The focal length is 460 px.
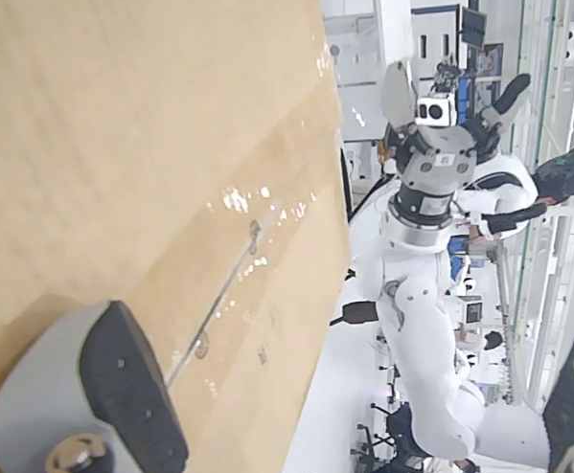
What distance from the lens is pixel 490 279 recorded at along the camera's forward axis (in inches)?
299.42

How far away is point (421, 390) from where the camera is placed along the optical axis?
57.0 centimetres

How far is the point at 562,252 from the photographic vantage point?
7536mm

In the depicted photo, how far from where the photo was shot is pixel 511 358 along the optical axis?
732.6 cm

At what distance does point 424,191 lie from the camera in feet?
1.45

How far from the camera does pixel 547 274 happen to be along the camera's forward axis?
7551mm
